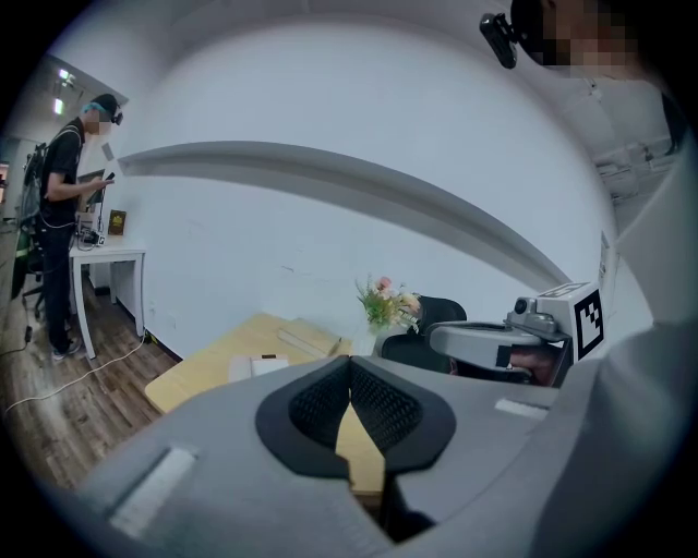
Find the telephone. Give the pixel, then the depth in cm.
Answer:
[261,367], 36.2 cm

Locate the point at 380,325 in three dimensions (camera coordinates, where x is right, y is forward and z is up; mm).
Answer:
(86, 461, -140)

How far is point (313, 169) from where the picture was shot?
70.9 centimetres

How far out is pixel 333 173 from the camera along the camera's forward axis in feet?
2.338

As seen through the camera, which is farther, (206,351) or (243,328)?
(243,328)

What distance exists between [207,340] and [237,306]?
0.374 metres

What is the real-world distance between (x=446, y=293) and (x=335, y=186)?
0.767 m

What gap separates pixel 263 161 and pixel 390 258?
2.728 ft

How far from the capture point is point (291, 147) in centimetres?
56.0

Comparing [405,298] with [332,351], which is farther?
[332,351]

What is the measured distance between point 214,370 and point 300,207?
2.371 feet

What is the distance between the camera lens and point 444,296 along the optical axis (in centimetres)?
77.6

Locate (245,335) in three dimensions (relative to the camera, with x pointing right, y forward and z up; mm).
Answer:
(-404, 557, -225)

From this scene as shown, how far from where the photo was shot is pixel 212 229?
0.743 meters

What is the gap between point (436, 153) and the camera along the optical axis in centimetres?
53.4

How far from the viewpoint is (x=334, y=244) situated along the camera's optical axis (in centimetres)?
74.8

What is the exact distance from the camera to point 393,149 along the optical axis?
1.767ft

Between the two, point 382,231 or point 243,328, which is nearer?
point 243,328
